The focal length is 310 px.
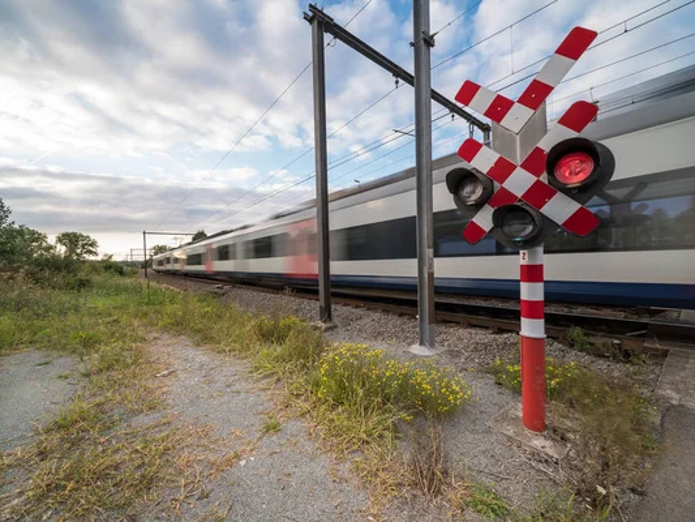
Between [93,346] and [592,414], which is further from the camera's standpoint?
[93,346]

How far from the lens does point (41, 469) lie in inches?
70.1

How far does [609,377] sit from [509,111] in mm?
2858

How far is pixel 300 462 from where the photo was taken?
6.14 ft

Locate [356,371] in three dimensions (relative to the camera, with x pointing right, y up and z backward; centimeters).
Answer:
(8, -95, -267)

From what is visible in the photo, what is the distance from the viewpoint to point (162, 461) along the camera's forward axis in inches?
72.9

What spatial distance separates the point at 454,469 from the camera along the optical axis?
182cm

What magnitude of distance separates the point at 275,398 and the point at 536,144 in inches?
107

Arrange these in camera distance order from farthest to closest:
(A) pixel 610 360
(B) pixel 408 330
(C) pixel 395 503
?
(B) pixel 408 330 > (A) pixel 610 360 > (C) pixel 395 503

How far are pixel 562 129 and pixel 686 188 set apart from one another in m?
3.50

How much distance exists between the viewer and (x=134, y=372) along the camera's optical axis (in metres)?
3.32

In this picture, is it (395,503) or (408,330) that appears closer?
(395,503)

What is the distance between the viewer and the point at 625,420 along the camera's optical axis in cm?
195

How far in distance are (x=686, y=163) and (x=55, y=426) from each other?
687cm

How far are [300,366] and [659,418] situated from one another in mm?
3006

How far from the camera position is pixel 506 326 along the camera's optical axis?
5023 millimetres

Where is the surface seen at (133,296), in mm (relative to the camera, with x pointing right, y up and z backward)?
(-6807, -1141, -9801)

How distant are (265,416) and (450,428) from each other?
140cm

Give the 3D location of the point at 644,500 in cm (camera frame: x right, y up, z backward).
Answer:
(156, -126, -164)

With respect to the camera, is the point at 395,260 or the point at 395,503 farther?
the point at 395,260

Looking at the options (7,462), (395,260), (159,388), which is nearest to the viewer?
(7,462)

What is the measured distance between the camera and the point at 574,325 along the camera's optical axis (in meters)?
4.76

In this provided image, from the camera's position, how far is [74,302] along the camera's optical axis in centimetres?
802
